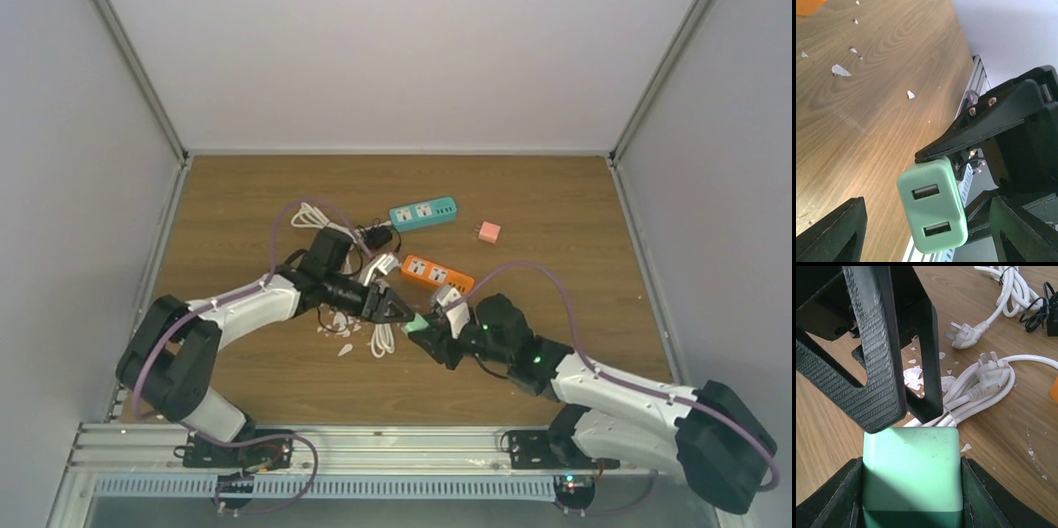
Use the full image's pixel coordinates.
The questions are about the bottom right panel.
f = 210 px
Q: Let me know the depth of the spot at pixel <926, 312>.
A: 14.2 centimeters
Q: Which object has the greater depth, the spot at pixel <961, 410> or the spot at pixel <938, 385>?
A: The spot at pixel <961, 410>
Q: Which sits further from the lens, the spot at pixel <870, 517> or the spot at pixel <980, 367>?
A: The spot at pixel <980, 367>
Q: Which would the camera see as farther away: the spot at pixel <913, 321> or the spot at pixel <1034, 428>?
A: The spot at pixel <1034, 428>
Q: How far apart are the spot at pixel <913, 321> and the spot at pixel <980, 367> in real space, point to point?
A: 11.4 centimeters
